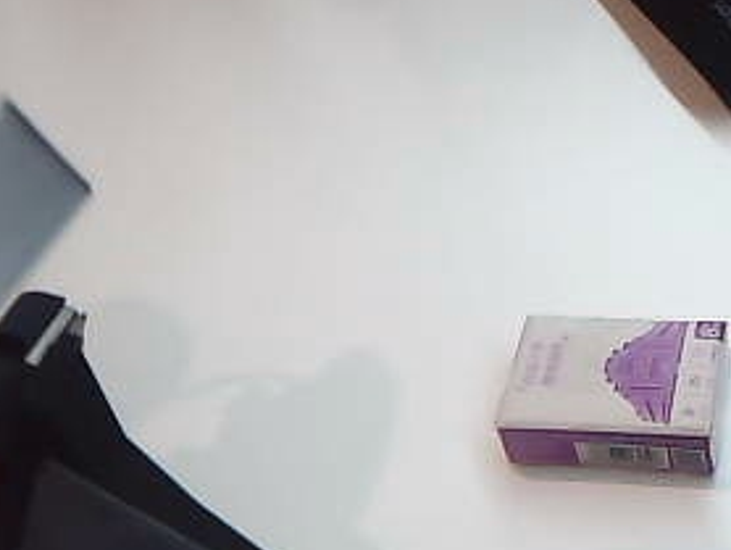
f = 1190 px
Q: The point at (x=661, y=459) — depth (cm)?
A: roughly 38.9 centimeters
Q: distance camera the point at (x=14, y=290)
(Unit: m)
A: roughly 0.198 meters
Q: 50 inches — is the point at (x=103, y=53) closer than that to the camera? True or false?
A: true
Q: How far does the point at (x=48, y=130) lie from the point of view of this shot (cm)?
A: roughly 67.8 centimeters
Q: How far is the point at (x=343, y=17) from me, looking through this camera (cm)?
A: roughly 68.9 centimeters
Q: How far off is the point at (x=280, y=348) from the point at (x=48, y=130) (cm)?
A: roughly 24.4 centimeters
